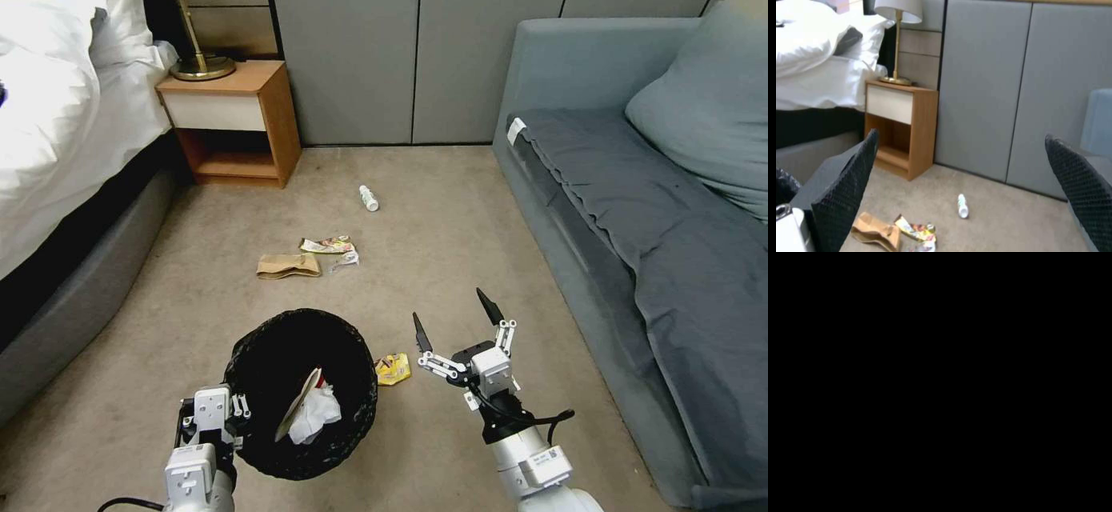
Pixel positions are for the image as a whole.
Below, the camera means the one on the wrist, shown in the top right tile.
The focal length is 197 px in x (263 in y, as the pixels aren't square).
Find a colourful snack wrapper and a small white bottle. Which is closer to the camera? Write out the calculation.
Colourful snack wrapper: pixel (915, 230), depth ≈ 78.8 cm
Small white bottle: pixel (961, 206), depth ≈ 96.3 cm
Depths: 78.8 < 96.3
Answer: colourful snack wrapper
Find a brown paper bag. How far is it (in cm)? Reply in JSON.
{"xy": [875, 234], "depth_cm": 71.8}
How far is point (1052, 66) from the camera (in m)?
1.184
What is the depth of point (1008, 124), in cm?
131.7
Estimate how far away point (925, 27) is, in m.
1.368
